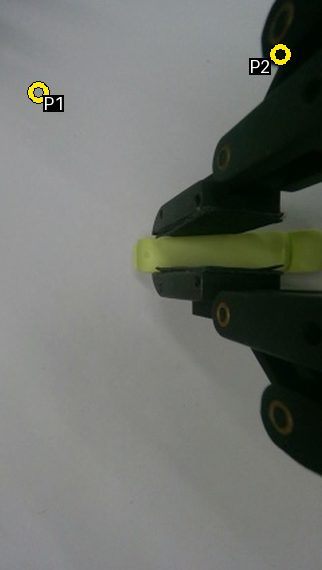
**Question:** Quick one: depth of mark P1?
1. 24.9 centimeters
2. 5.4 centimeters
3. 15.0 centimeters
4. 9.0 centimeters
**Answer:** 3

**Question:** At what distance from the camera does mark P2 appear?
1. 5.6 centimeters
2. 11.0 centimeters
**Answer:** 1

